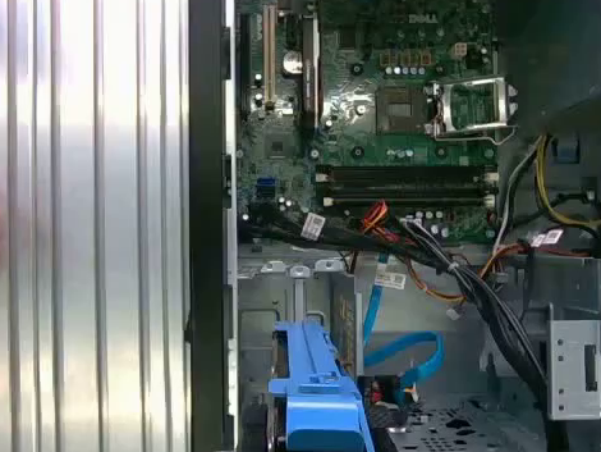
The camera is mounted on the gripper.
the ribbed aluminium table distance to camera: 454 mm
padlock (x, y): Not in view
